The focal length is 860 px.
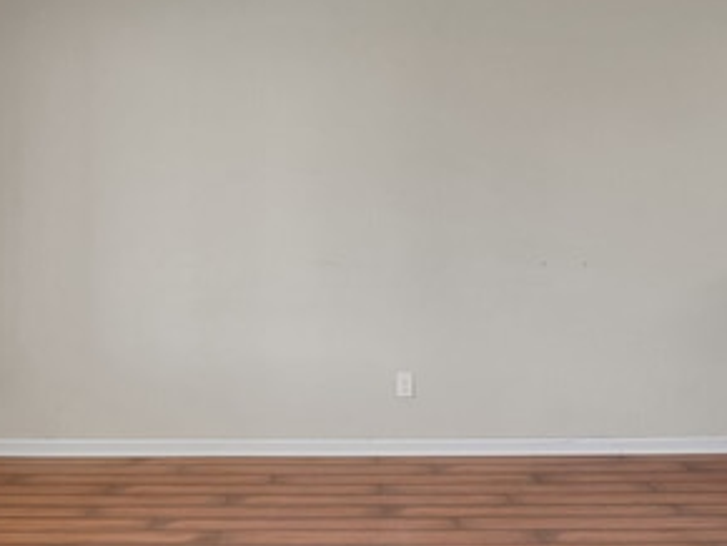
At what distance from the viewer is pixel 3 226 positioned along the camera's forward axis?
4234mm

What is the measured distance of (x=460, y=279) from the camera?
4.24m

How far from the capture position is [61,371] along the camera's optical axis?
428 cm

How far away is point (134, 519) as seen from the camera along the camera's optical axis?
3.48 m

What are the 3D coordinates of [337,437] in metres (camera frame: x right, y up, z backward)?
(-0.13, -0.79, -4.30)

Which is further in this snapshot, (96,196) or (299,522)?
(96,196)

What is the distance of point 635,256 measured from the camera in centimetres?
424

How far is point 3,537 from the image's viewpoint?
10.9ft

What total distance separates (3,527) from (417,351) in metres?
1.94

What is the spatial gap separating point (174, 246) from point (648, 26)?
257cm

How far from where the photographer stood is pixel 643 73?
164 inches

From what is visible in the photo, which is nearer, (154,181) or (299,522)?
(299,522)

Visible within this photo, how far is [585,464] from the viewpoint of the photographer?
4.14 metres

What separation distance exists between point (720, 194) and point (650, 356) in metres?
0.87

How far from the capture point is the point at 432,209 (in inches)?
166

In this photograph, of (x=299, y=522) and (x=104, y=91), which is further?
(x=104, y=91)

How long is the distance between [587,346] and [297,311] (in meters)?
1.43

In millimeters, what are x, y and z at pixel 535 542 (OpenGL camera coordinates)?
(626, -968, -3243)

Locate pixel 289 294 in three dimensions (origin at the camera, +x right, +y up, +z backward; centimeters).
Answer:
(-36, -9, -424)

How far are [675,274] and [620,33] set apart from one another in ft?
3.99

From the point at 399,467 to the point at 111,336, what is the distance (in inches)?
60.1
